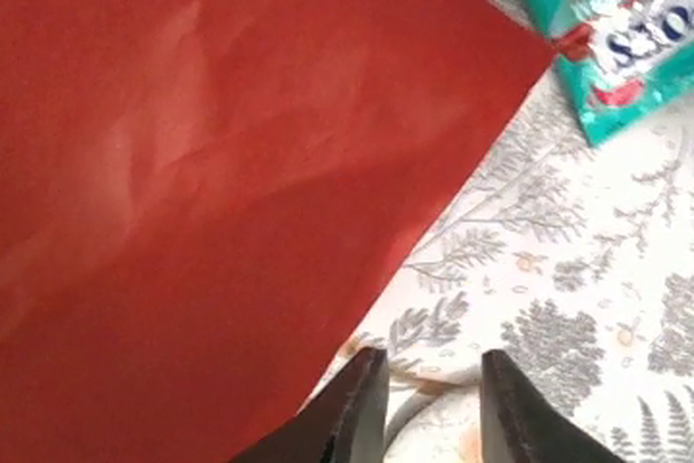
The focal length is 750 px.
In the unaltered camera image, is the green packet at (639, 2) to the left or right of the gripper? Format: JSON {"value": "right"}
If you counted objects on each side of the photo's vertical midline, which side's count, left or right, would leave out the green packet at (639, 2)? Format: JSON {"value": "left"}
